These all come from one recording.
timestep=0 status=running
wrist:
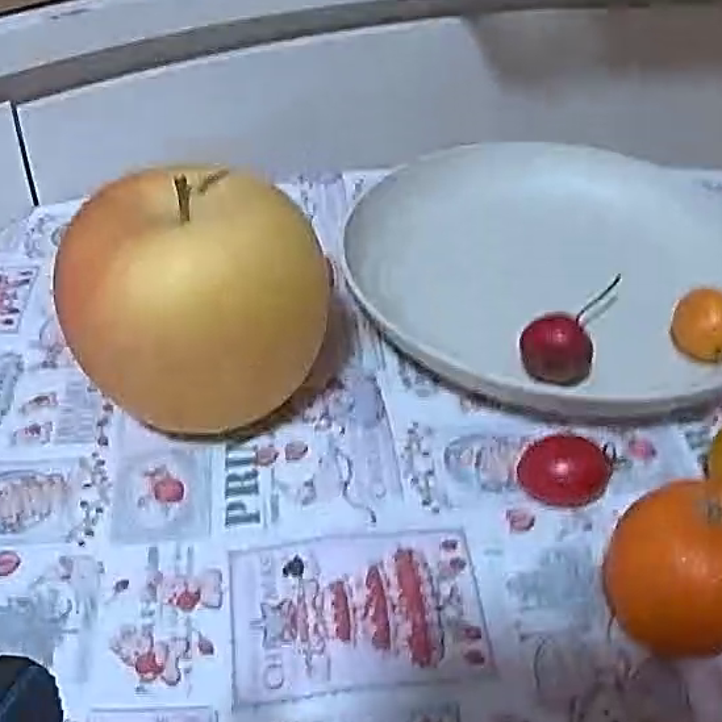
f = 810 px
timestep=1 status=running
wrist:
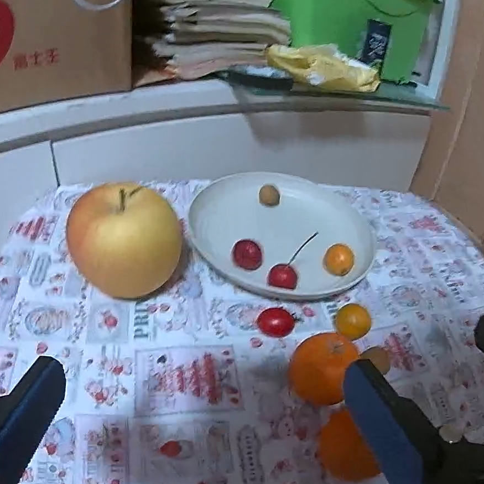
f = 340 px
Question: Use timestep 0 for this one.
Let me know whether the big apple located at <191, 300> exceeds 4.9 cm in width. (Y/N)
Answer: Y

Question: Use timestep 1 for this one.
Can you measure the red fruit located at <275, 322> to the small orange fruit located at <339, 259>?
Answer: 9.8 cm

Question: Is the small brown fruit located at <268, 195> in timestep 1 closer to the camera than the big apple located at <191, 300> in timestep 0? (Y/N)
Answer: N

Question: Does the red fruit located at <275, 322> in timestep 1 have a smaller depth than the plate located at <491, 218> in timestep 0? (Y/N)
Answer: Y

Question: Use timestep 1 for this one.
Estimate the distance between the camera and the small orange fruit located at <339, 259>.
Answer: 29.6 cm

